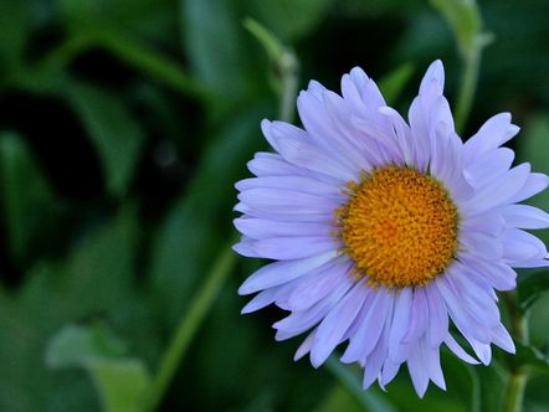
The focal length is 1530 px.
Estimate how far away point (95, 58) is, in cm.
36.3
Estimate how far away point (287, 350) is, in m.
0.340
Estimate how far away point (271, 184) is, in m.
0.239
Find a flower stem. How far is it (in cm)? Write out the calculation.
Pixel: (189, 326)
Edges: (147, 411), (230, 245)
Size in the image = √((230 − 147)² + (411 − 245)²) = 186 px
Actual size ≈ 3.7 cm
Distance = focal length × actual size / size in the image = 1530 × 3.7 / 186 = 30.4 cm
